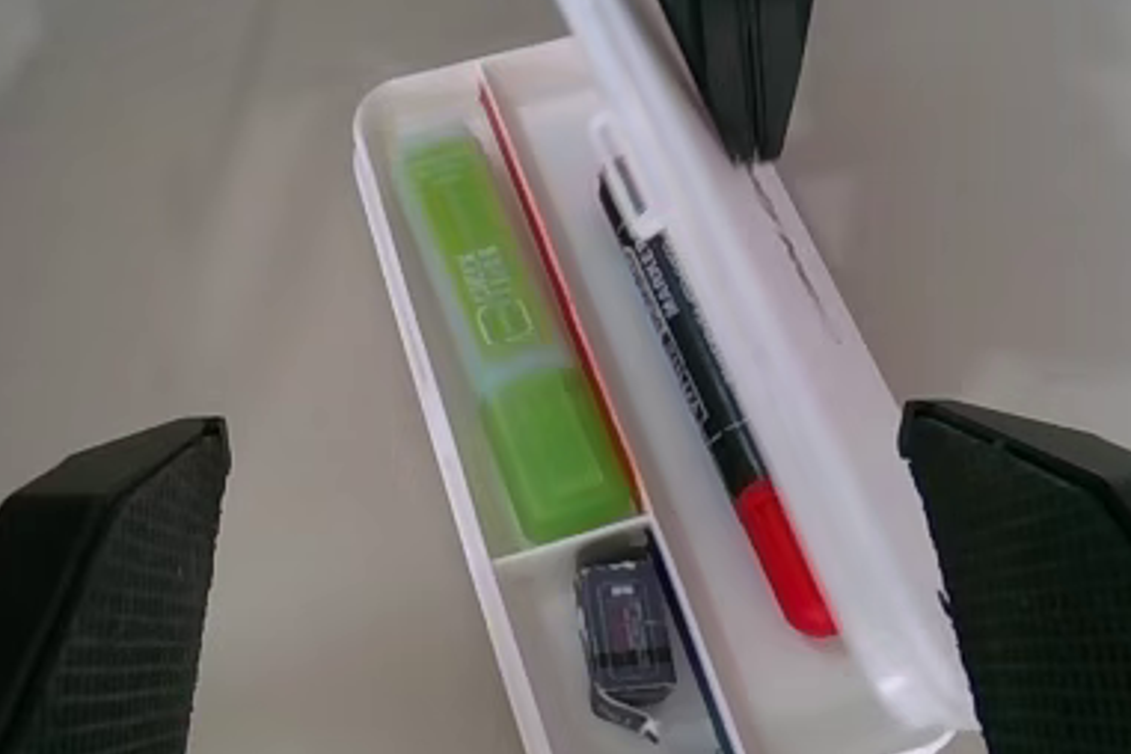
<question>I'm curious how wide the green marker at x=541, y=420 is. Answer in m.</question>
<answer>About 0.023 meters, judging by the image.</answer>
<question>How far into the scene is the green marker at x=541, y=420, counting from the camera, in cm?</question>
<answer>I'd say 26.2 centimeters.</answer>
